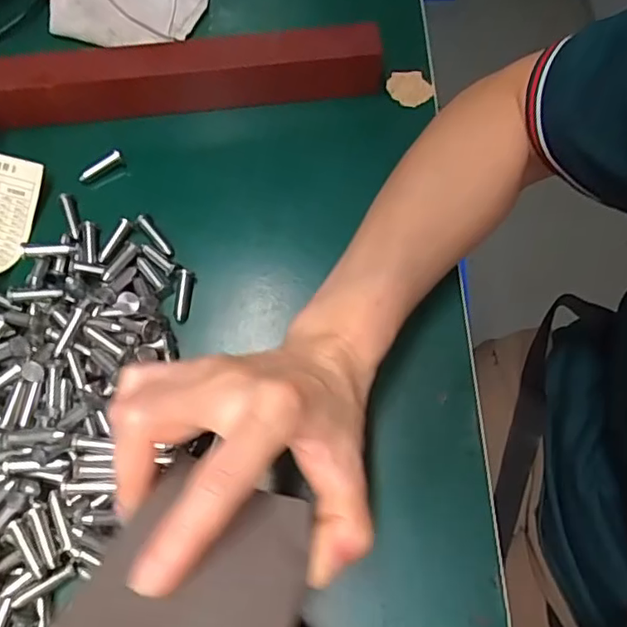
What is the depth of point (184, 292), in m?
0.34
